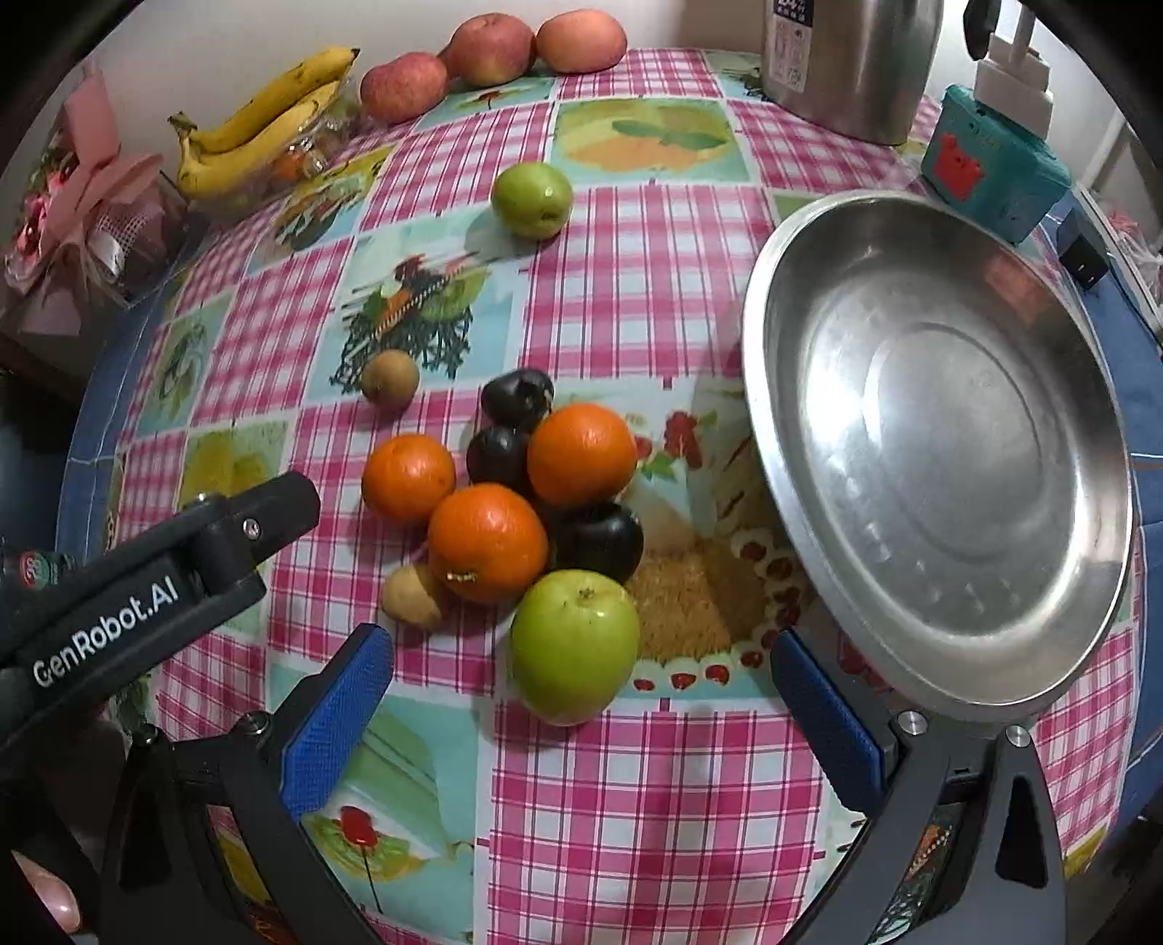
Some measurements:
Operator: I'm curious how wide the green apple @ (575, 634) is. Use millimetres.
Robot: 36 millimetres.
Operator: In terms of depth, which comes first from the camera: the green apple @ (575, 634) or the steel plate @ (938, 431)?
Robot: The green apple.
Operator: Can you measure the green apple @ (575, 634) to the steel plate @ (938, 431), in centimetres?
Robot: 17.1 centimetres.
